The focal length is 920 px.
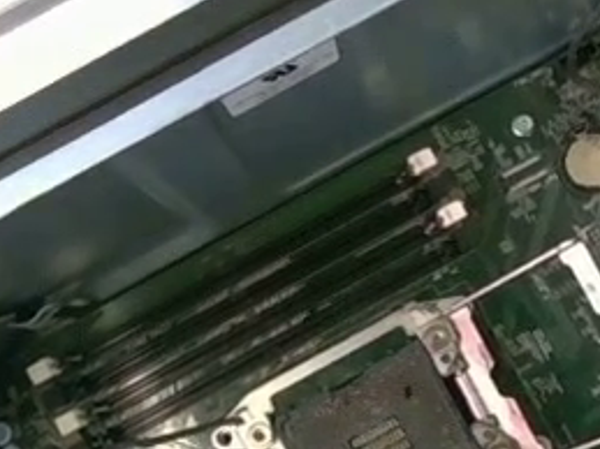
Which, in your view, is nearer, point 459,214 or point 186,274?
point 459,214

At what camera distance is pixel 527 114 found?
1.072 feet

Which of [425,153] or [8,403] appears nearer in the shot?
[425,153]

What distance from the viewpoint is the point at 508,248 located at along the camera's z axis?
32.1 centimetres

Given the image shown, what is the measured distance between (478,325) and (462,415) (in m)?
0.03

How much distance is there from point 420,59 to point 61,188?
110 mm

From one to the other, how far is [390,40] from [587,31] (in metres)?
0.13

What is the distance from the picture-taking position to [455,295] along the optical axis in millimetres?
319

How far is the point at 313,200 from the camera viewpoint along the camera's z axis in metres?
0.33

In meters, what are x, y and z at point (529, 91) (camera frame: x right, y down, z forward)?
(0.082, -0.048, 0.328)

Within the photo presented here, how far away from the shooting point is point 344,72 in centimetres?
24.0

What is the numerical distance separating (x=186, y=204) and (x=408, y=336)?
91 mm

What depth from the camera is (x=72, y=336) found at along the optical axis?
33.0 cm

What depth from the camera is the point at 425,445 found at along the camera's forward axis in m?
0.31

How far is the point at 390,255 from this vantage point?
321 mm

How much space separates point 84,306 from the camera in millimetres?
331

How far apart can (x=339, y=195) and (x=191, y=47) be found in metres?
0.15

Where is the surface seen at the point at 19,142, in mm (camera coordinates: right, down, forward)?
(-54, -16, 186)

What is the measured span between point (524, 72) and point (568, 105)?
0.064ft

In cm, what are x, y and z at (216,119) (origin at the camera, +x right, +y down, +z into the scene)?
(-1.9, -2.5, 22.5)
